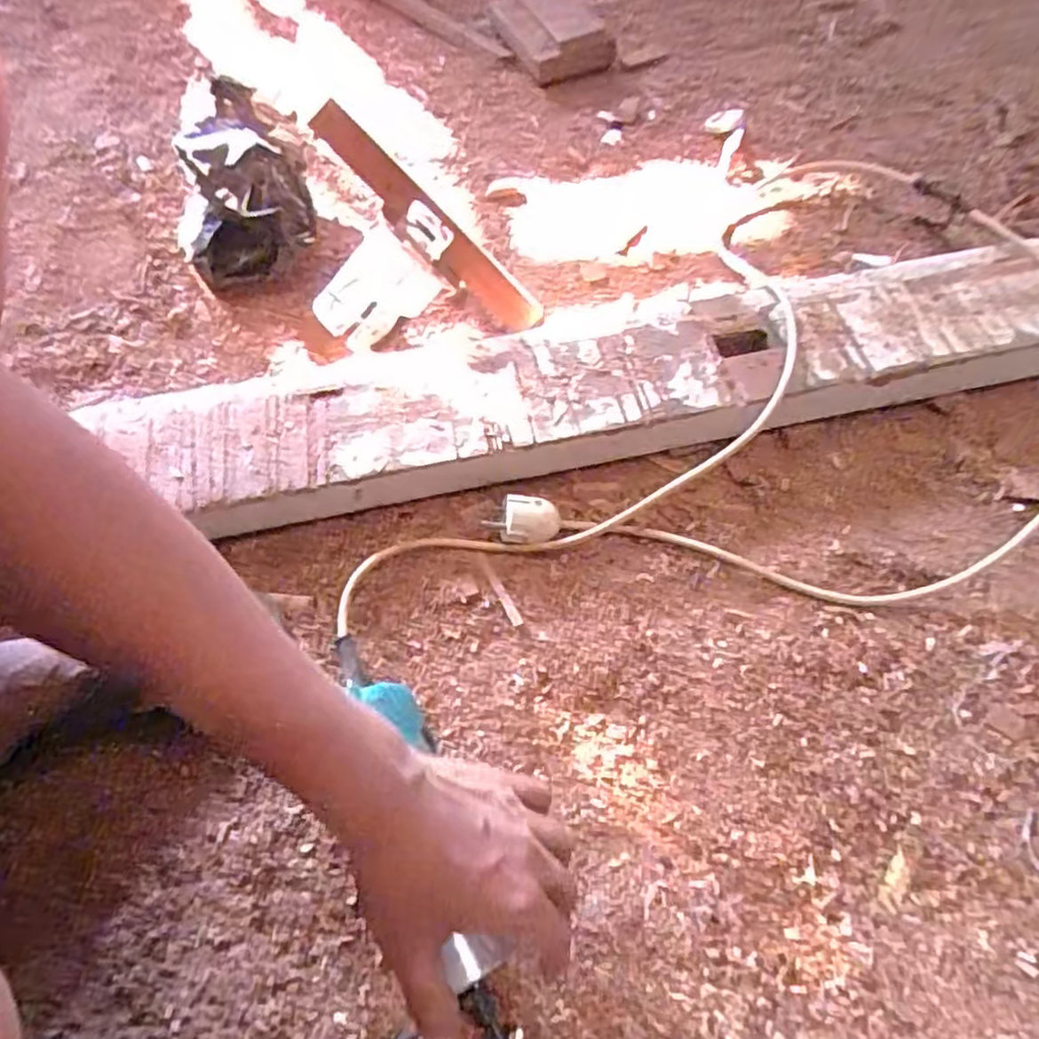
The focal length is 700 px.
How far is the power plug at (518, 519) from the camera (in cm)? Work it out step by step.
Opposite edges: (483, 521), (559, 531)
Physical size ≈ 5.9 cm
Size in the image = √((559 − 483)² + (531 − 521)²) = 77 px
Distance from the camera = focal length × physical size / size in the image = 700 × 5.9 / 77 = 53.6 cm
